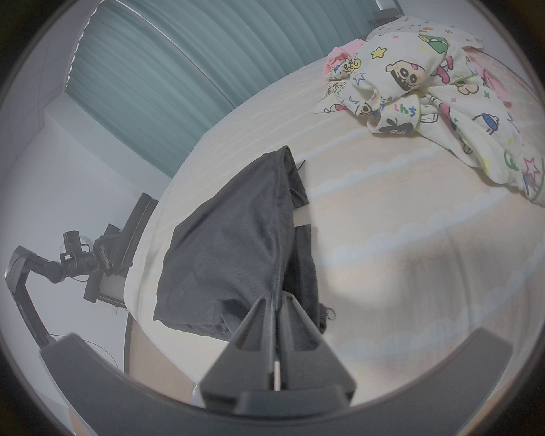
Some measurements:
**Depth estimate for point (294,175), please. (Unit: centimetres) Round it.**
17

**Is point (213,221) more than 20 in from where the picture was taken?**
No

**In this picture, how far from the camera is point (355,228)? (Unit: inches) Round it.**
5

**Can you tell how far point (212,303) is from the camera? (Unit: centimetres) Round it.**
13

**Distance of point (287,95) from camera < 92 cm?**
Yes

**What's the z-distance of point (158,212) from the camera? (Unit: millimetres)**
639

